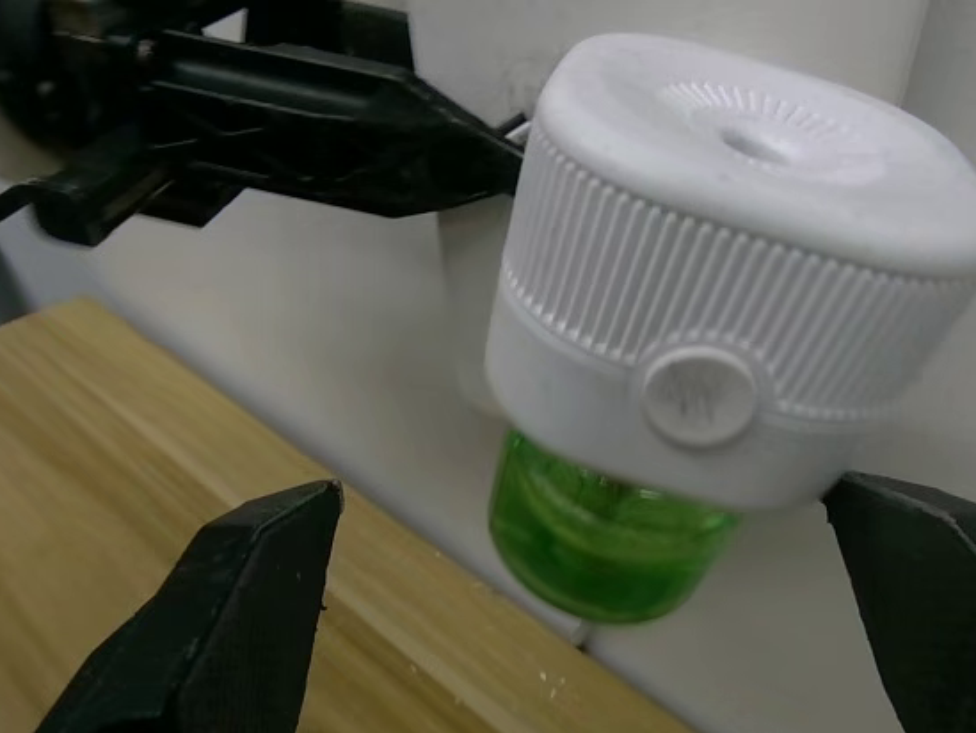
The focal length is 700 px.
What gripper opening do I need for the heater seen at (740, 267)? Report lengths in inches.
~2.0 in.
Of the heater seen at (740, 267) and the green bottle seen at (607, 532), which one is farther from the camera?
The green bottle.
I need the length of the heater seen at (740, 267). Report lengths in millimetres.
~92 mm.
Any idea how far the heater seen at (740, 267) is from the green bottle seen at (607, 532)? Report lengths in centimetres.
~5.5 cm.
